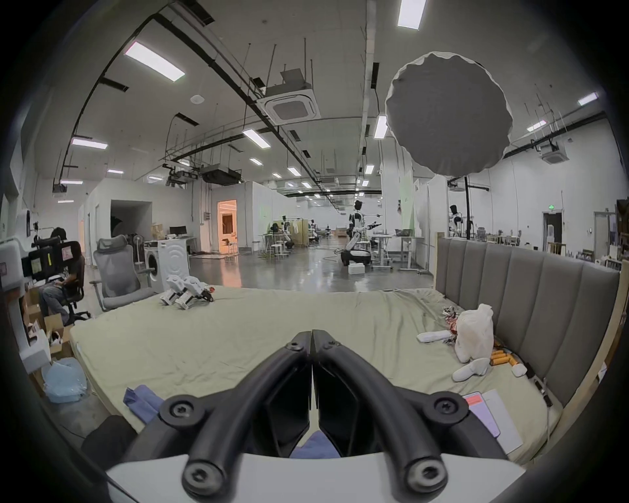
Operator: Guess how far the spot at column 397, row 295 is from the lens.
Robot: 105 cm
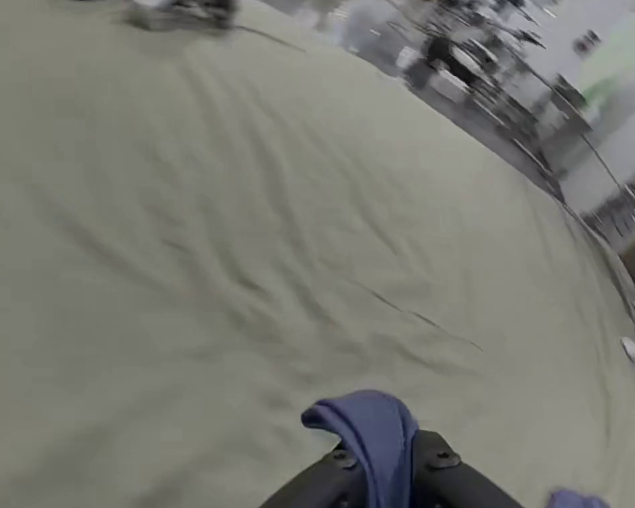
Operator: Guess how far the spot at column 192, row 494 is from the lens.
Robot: 22 cm
